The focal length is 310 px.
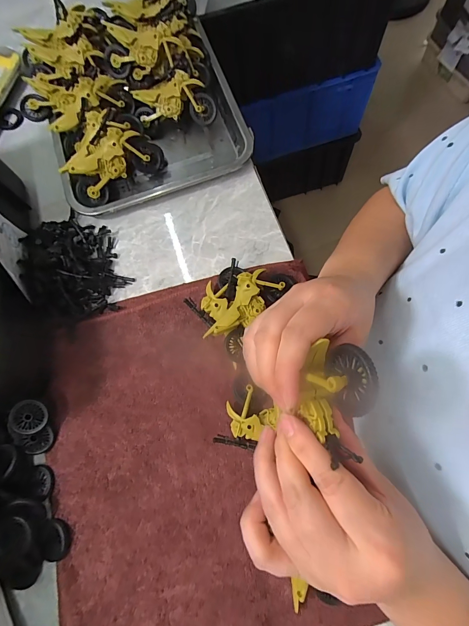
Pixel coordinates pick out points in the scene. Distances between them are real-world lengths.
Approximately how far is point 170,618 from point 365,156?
1.590 meters

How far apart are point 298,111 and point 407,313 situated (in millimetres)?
962

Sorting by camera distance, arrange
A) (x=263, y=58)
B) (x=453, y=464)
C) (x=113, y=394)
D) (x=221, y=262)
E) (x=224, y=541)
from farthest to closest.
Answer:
(x=263, y=58) > (x=221, y=262) > (x=113, y=394) > (x=224, y=541) > (x=453, y=464)

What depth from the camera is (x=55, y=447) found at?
0.367m

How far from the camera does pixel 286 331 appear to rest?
0.179m

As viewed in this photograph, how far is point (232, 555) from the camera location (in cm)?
30.6

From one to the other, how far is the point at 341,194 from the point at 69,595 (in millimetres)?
1483

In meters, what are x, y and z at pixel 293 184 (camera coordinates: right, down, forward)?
(0.251, -0.526, 1.286)

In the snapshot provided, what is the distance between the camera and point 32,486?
1.165ft

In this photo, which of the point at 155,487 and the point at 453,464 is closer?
the point at 453,464

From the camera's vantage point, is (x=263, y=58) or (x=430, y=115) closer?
(x=263, y=58)

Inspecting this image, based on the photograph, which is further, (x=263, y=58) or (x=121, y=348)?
(x=263, y=58)

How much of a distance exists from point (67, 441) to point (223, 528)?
0.646 feet

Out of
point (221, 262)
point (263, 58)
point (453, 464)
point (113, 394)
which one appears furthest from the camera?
point (263, 58)

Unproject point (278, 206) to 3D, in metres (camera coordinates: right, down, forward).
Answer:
(0.196, -0.449, 1.330)

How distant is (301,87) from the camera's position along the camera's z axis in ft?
2.956

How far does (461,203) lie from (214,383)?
28.7cm

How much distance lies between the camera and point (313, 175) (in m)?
1.279

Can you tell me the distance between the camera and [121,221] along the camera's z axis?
45.1 cm

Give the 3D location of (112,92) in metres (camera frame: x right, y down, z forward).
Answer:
(-0.164, -0.304, 0.463)

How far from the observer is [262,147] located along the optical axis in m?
1.072

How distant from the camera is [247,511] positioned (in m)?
0.178

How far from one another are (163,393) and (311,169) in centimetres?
116.2
